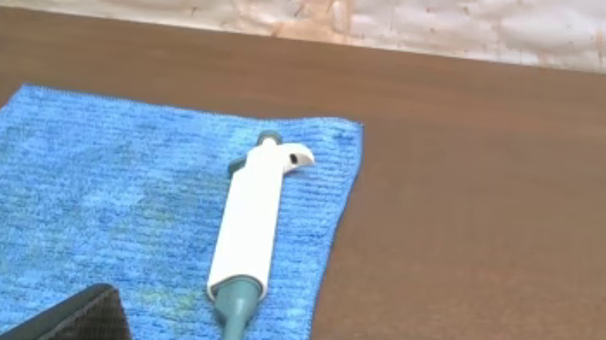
- Sideways adjustment for the pipette at (251, 247)? Roughly is fine.
- left: 87 mm
- What's the sideways correction so the jaws line up with the cloth at (31, 232)? Roughly is fine.
- left: 225 mm
- Would the gripper still be short of the cloth at (31, 232) after advancing 400 mm in the direction it points? Answer yes or no.
- no
